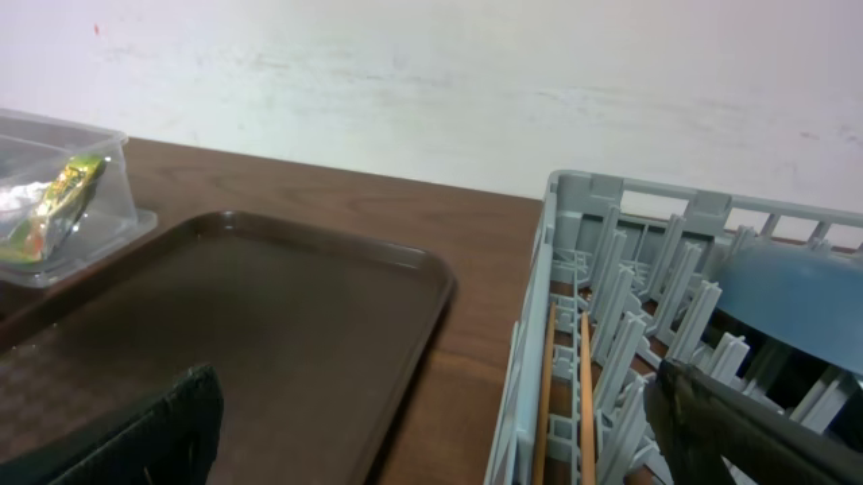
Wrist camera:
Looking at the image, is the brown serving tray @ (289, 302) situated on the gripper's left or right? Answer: Confirmed: left.
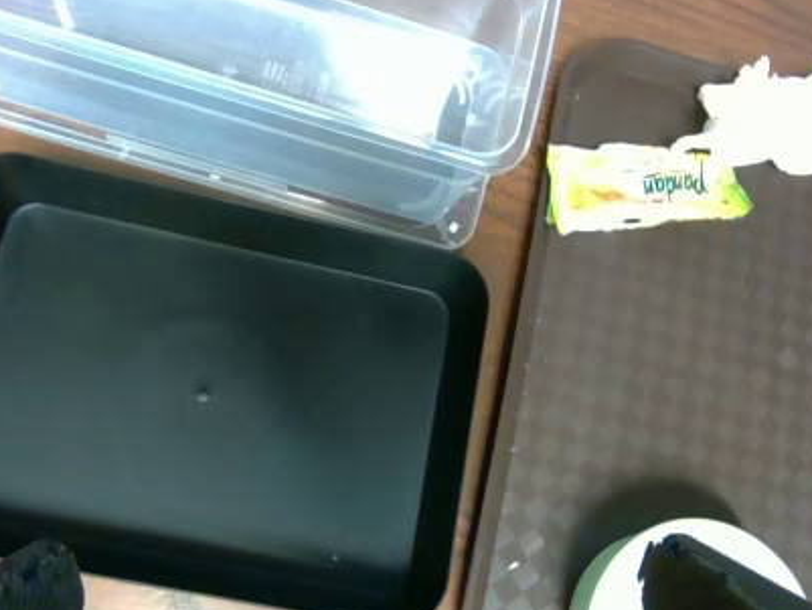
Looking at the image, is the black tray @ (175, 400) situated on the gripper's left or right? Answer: Confirmed: left.
